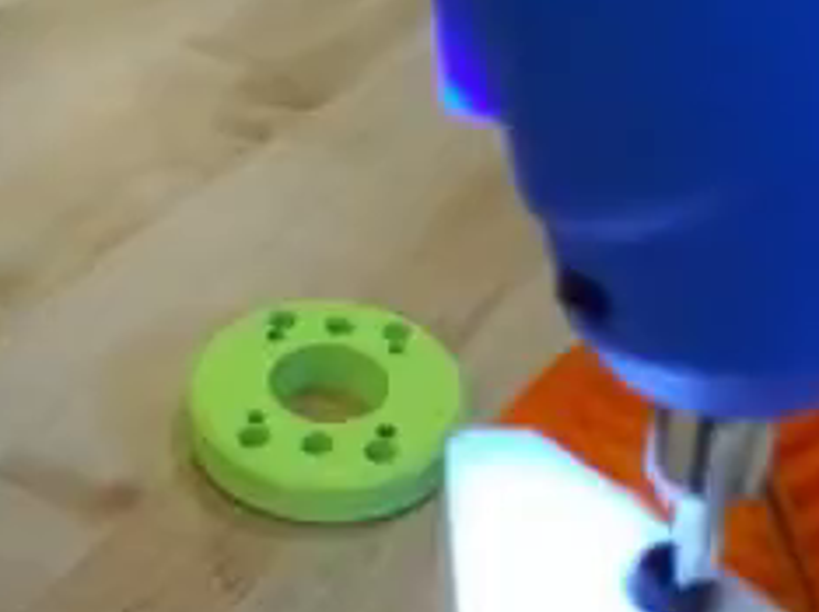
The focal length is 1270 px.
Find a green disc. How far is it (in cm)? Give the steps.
Pixel: (327, 382)
Edges: (190, 412), (463, 412)
Size in the image = 463 - 190 = 273 px
True size: about 8.4 cm
Distance from the camera = focal length * true size / size in the image = 1270 * 8.4 / 273 = 39.1 cm
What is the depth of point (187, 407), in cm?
41.7
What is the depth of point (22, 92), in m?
0.578
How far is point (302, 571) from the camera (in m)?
0.364
